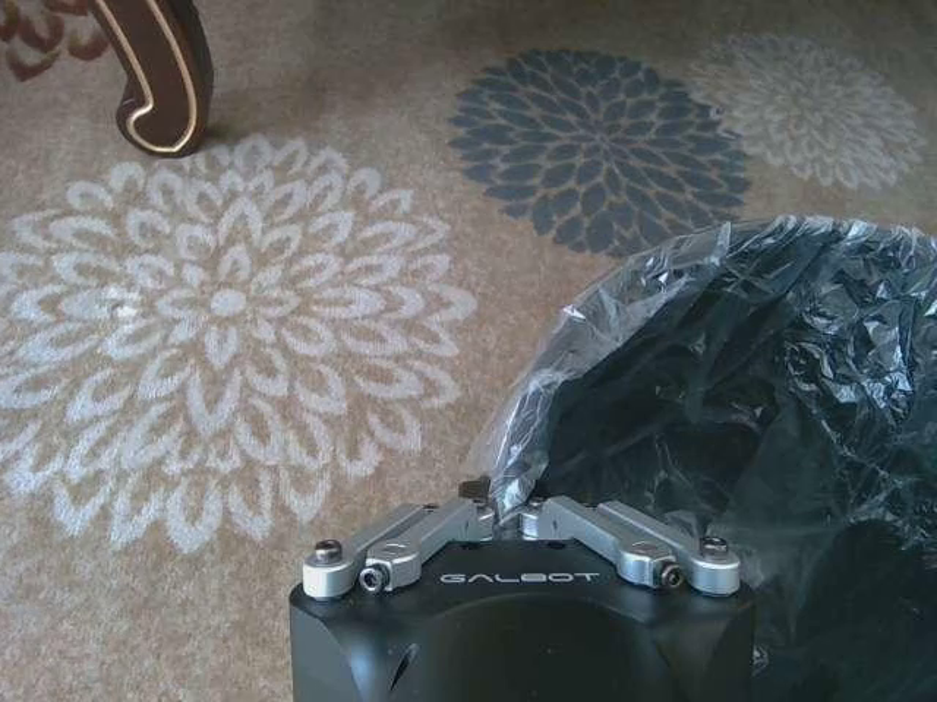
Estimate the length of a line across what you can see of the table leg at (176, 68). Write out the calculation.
Actual span ≈ 7.8 cm
Opposite edges: (128, 80), (212, 60)
Apparent span = sqrt((212 - 128)^2 + (80 - 60)^2) = 86 px
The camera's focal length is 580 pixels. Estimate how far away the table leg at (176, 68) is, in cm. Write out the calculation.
Distance = focal length * actual span / apparent span = 580 * 7.8 / 86 = 52.6 cm
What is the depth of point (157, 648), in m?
0.390
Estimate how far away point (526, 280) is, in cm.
58.6
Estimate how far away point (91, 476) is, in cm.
43.9
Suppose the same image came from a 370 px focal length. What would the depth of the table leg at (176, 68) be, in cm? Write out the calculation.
Distance = focal length * actual span / apparent span = 370 * 7.8 / 86 = 33.6 cm
